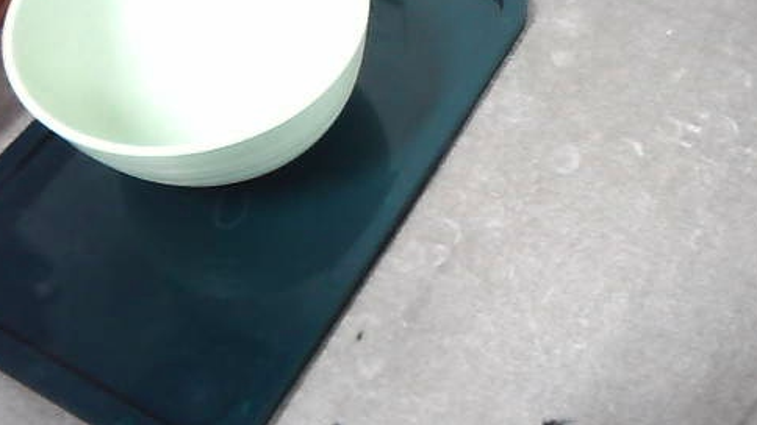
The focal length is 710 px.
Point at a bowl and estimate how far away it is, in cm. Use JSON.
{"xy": [183, 38], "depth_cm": 31.0}
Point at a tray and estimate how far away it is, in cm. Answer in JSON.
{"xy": [166, 311], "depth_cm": 27.1}
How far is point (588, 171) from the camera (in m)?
0.302
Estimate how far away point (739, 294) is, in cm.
27.7
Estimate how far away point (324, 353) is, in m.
0.268
